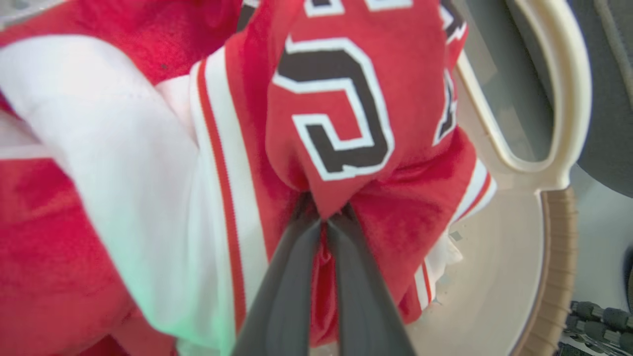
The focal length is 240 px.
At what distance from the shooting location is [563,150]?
0.093 meters

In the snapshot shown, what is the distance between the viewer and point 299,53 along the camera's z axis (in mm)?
63

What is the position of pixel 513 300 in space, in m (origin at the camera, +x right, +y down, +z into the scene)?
(0.092, 0.062, 0.108)

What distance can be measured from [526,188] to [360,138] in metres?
0.096

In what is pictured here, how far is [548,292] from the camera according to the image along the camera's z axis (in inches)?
4.00

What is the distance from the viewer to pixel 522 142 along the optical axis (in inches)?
12.96

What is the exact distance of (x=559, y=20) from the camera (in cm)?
7.9

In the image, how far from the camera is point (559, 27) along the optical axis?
7.9 centimetres

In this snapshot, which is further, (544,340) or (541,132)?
(541,132)

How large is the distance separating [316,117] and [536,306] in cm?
13.0

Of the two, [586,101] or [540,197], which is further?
[540,197]

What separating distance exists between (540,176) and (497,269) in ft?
0.167

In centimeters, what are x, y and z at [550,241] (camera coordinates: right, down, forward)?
(10.5, 3.3, 10.4)

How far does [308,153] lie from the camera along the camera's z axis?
0.068 meters

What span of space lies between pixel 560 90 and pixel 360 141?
85 mm

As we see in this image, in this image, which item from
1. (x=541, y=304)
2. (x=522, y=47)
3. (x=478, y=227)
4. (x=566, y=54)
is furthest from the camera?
(x=522, y=47)

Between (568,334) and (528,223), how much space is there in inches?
13.79

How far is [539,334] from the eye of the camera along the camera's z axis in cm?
9.6

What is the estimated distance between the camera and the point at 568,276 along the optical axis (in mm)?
97

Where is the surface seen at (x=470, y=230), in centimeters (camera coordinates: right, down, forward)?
(8.7, 3.5, 13.6)

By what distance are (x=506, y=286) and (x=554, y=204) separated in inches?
1.76

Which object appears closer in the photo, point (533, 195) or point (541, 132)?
point (533, 195)

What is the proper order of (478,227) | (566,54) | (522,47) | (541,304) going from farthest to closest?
1. (522,47)
2. (478,227)
3. (541,304)
4. (566,54)
